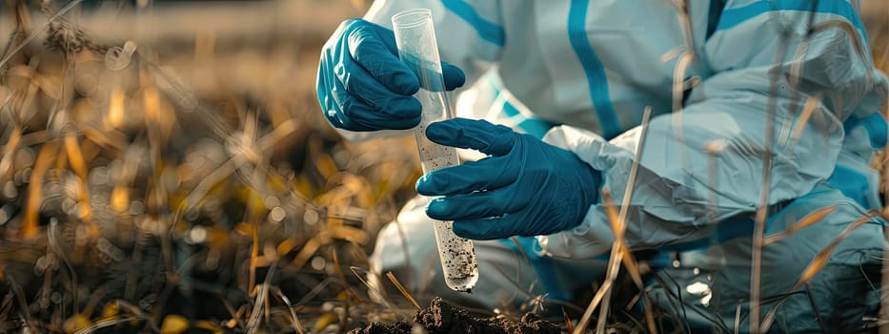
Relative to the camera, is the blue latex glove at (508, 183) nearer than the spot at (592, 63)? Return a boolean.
True
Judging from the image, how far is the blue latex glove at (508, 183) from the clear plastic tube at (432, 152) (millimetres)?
79
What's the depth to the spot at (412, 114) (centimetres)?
132.6
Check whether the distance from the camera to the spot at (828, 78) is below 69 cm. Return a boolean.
False
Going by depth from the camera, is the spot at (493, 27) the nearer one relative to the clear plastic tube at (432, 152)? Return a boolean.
False
